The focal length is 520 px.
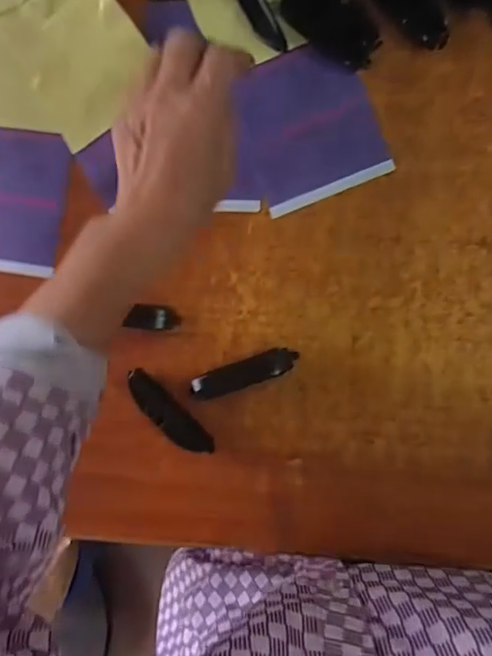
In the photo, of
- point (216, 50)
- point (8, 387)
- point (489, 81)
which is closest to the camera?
point (8, 387)

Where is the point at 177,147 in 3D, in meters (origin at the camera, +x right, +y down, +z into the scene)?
(-0.040, -0.106, 0.299)

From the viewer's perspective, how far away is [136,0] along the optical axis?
15.56 inches

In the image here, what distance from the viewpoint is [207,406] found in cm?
38.8

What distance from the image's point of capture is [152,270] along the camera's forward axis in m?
0.302

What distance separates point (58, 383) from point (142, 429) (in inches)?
5.28

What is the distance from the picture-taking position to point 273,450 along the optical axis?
1.262 ft

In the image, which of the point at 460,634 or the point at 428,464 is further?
the point at 428,464

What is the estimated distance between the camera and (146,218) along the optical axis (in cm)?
30.2

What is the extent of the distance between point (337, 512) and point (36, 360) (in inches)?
9.21

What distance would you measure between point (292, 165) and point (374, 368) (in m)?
0.162

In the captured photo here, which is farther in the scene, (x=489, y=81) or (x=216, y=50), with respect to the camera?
(x=489, y=81)

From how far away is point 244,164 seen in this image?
39.2cm

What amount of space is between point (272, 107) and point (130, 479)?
301 mm

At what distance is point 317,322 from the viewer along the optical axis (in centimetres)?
38.3

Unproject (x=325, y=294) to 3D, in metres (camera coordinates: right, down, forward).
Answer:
(0.058, -0.025, 0.381)

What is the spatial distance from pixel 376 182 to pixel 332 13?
127 mm

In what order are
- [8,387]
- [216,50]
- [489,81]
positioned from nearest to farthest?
[8,387]
[216,50]
[489,81]

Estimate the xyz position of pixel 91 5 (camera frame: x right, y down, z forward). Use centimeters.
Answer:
(-11.8, -24.7, 38.6)

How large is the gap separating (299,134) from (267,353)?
6.54 inches

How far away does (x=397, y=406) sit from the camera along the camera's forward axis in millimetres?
376

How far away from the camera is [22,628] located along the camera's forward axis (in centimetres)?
25.4
